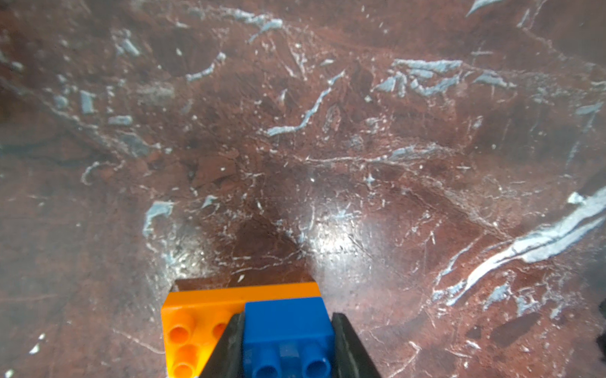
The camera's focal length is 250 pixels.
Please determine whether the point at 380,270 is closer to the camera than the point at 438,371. Yes.
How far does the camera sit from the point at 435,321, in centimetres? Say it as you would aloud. Fourteen centimetres.
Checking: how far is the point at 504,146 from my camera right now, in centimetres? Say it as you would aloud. Twelve centimetres.
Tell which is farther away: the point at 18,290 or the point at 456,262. The point at 456,262.
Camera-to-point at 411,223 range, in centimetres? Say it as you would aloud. Twelve centimetres.
